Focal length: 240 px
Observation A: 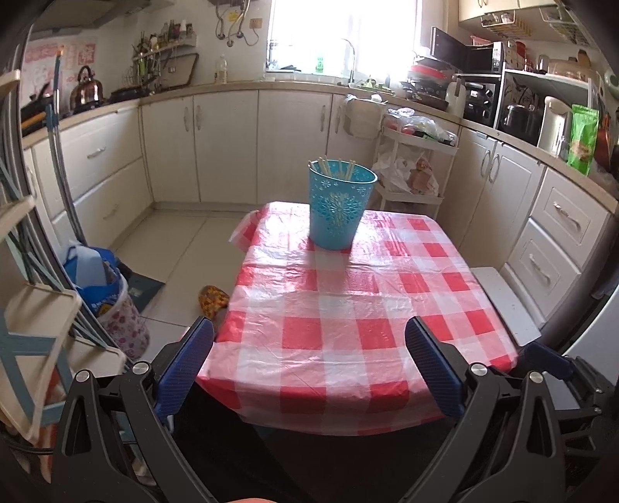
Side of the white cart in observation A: right.
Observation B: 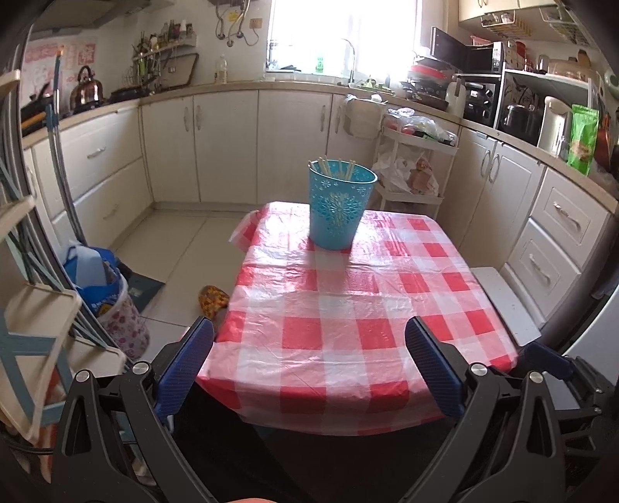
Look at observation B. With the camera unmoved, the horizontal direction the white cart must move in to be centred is left.
